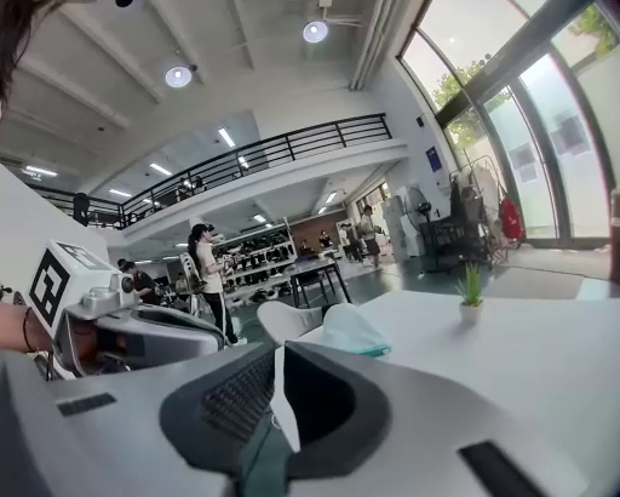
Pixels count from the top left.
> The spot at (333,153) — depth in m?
3.74
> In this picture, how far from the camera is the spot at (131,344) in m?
0.09
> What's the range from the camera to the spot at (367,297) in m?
2.86
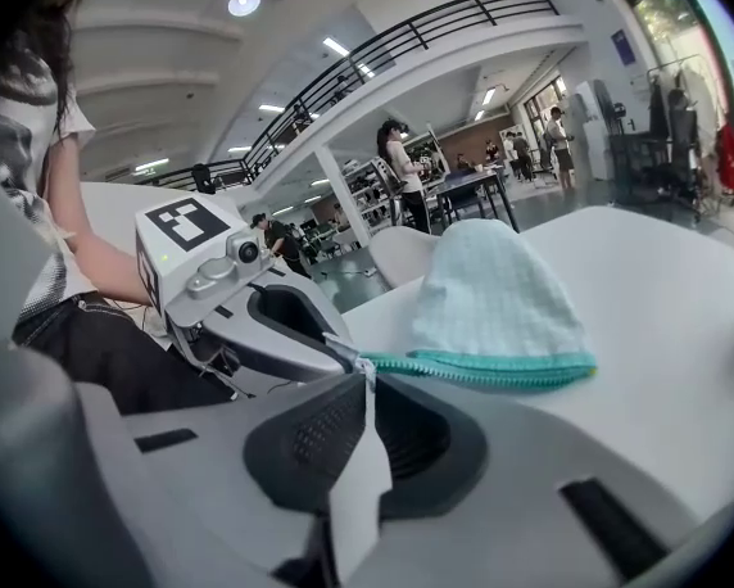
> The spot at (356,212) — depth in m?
3.71
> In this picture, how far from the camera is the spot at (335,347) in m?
0.13
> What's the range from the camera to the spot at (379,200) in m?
3.71
